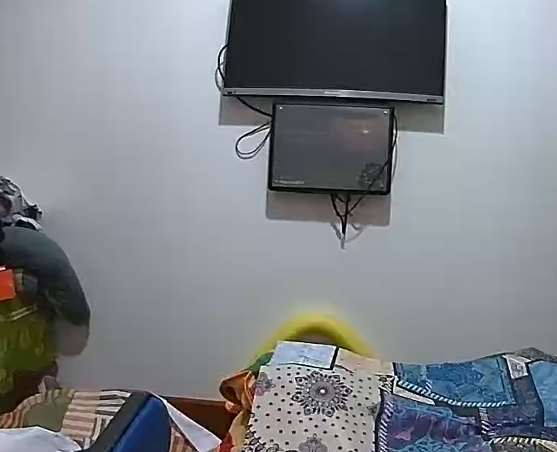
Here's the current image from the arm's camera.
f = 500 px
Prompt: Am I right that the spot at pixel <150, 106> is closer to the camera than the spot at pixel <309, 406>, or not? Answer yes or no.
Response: no

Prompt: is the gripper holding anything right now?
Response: no gripper can be seen in the photo, and nothing appears to be held.

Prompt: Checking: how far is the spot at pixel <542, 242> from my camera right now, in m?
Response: 1.59 m

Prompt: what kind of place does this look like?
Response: a room in a home

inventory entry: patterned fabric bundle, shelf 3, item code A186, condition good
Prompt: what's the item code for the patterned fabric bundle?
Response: the item code is A186.

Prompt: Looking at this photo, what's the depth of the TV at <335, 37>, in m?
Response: 1.57 m

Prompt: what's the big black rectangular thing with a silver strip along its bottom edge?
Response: it's a flat-screen tv mounted on the wall.

